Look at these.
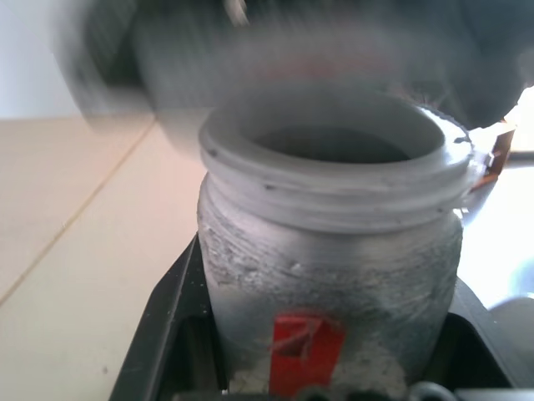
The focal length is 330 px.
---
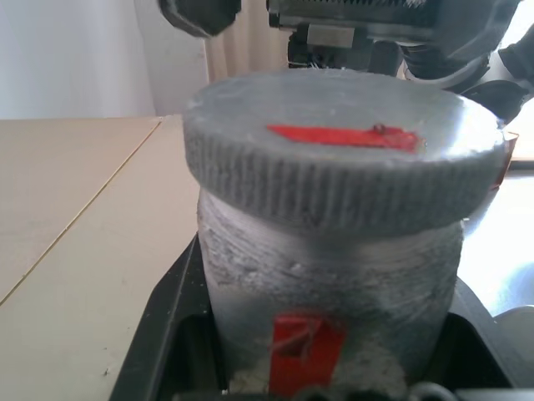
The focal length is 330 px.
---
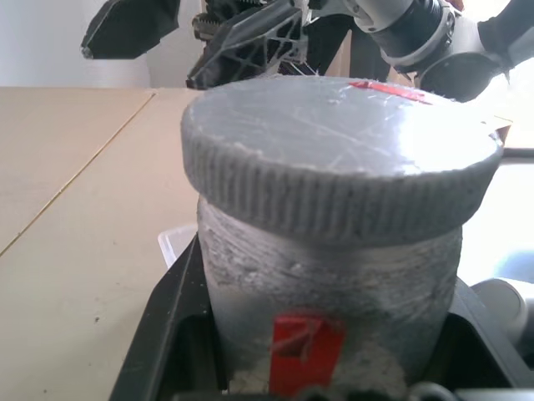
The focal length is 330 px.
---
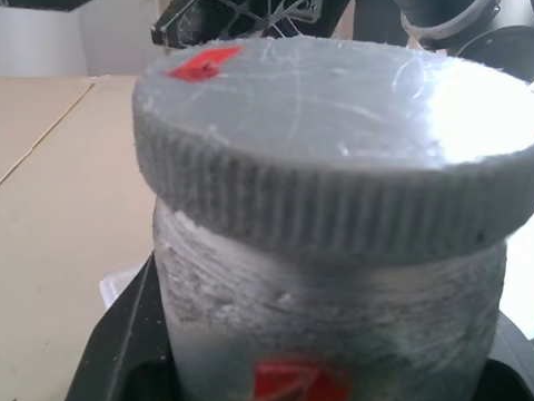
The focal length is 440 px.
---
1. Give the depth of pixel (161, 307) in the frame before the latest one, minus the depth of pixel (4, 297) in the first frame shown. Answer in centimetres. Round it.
-22 centimeters
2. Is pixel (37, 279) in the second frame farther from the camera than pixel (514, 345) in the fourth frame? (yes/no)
yes
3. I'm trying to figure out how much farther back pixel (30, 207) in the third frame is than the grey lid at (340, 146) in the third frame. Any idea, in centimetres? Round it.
about 30 centimeters
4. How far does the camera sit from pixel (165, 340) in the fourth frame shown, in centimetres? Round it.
about 6 centimeters
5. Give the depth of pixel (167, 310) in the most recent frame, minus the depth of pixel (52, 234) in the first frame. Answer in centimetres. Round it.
-30 centimeters
